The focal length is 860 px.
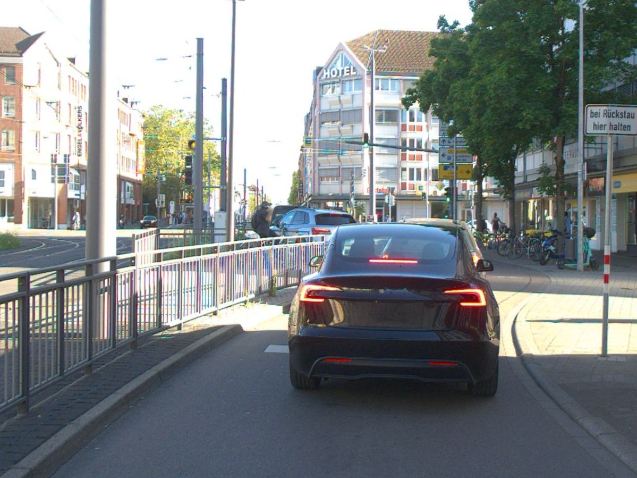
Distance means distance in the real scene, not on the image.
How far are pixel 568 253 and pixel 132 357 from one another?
2032 centimetres

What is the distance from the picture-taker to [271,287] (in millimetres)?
14351

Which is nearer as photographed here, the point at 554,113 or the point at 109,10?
the point at 109,10

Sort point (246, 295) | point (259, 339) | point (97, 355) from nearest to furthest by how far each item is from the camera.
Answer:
point (97, 355) < point (259, 339) < point (246, 295)

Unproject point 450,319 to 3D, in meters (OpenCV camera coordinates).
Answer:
(1.06, 0.61, 6.86)

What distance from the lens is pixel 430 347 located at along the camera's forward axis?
6.79m

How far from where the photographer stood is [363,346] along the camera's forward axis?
22.6ft

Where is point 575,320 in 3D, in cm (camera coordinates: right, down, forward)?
(383, 116, 1270)

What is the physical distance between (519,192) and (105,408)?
41.6m

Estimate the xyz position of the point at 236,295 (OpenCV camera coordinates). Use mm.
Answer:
(-1184, 776, 12419)

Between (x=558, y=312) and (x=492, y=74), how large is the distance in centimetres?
1758

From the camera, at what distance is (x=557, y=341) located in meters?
10.5

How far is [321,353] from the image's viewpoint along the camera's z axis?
7045 mm

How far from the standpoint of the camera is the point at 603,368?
855cm

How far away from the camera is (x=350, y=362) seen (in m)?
6.88

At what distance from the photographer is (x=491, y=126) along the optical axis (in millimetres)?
30366

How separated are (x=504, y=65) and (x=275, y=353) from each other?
68.4 feet

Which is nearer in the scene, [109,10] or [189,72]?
[109,10]

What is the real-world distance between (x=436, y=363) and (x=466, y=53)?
28.8 m

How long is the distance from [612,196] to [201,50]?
20.9 m

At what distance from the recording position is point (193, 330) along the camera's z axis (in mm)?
10389

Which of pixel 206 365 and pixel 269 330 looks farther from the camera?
pixel 269 330

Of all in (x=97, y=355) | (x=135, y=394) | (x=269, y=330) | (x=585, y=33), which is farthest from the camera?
(x=585, y=33)
